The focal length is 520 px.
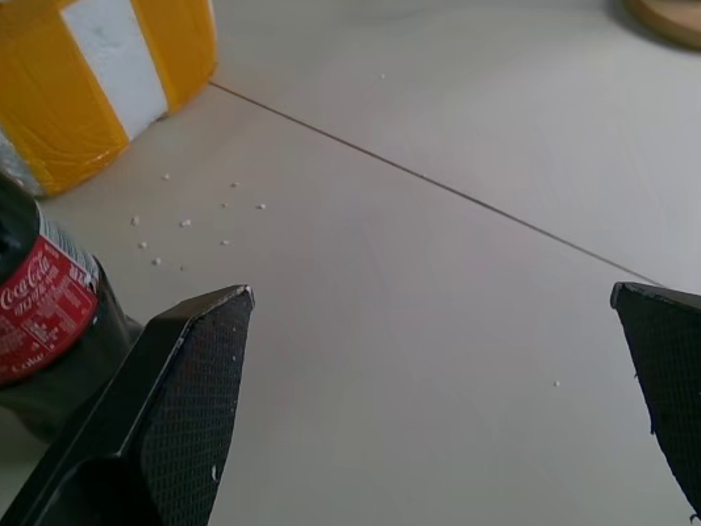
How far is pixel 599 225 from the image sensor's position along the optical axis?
0.275m

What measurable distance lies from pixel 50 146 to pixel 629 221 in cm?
30.6

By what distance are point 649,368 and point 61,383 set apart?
6.39 inches

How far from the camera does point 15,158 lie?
0.253 meters

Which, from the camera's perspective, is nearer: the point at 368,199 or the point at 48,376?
the point at 48,376

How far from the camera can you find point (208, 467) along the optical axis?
0.246 ft

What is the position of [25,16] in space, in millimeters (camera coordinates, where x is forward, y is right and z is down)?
(227, -142, -108)

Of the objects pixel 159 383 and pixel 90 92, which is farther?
pixel 90 92

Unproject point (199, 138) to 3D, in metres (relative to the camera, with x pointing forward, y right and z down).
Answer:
(0.318, -0.092, -0.076)

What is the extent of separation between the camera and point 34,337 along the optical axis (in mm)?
145

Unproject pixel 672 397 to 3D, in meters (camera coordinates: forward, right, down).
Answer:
(0.081, 0.051, 0.021)

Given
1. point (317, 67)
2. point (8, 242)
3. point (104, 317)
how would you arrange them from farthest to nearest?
point (317, 67)
point (104, 317)
point (8, 242)

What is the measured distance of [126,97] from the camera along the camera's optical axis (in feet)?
0.960

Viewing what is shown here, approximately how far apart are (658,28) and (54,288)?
0.429m

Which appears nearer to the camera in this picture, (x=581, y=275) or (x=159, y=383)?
(x=159, y=383)

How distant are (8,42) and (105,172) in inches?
3.46

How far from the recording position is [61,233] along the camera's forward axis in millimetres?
154

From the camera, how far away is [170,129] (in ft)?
1.064

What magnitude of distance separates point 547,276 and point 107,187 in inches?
9.65

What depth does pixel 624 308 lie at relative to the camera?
0.325 ft

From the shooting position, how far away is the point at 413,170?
0.978ft

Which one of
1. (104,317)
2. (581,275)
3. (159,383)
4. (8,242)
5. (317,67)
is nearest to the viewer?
(159,383)
